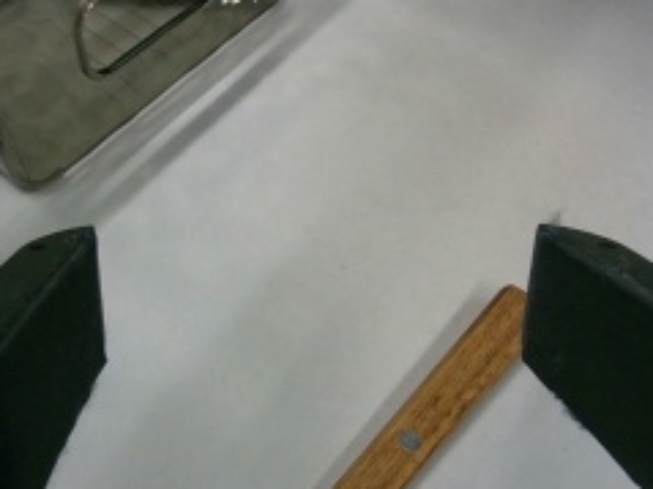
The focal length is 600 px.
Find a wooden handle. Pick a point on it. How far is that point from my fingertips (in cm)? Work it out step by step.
Where the fingertips would meet: pixel (317, 258), depth ~ 11.4 cm
Wooden handle: pixel (482, 356), depth ~ 17.4 cm
Ahead = object depth - fingertip depth = 17.4 - 11.4 = 6.0 cm
Right of the fingertips ~ 5.4 cm
Down from the fingertips ~ 3.3 cm
Total distance = sqrt(ahead**2 + right**2 + down**2) = sqrt(6.0**2 + 5.4**2 + 3.3**2) = 8.7 cm
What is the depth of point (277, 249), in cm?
20.2
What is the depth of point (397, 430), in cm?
16.2
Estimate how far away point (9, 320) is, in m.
0.069
